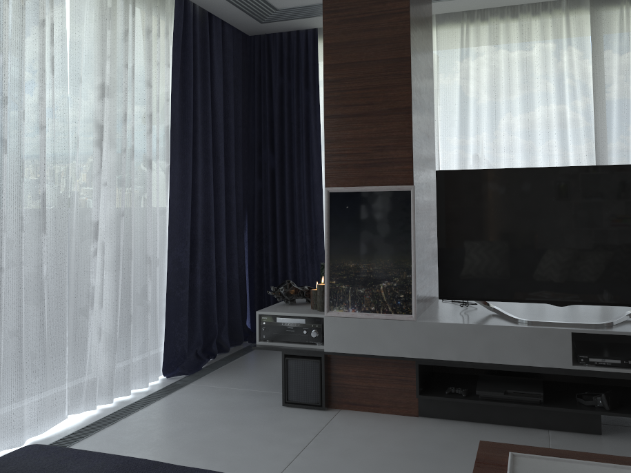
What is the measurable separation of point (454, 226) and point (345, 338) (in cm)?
84

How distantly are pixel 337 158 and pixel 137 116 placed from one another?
1321 millimetres

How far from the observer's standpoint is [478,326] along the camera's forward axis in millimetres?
3091

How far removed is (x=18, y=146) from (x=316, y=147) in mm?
2498

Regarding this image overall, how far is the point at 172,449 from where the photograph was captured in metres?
2.90

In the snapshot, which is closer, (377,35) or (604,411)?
(604,411)

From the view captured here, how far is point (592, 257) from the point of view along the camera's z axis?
10.1 ft

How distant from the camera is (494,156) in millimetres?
4470

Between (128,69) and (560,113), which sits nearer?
(128,69)

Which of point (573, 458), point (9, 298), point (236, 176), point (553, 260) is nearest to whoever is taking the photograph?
point (573, 458)

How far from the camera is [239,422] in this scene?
324cm

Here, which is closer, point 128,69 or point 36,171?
point 36,171

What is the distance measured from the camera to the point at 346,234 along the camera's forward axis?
334 cm

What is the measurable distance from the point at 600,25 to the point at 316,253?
2700 millimetres

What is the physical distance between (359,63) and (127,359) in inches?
85.6

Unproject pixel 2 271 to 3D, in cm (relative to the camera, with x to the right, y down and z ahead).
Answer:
(-139, 15, 275)

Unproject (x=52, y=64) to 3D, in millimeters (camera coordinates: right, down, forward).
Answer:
(-1320, -860, 2987)

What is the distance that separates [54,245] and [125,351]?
862 mm

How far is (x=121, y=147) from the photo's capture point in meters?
3.52

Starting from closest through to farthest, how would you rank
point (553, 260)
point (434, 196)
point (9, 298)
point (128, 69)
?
point (9, 298)
point (553, 260)
point (128, 69)
point (434, 196)

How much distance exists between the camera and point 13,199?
2851 millimetres

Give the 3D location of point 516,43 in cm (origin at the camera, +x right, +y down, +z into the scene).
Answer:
(151, -144, 444)

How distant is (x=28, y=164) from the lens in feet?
9.62
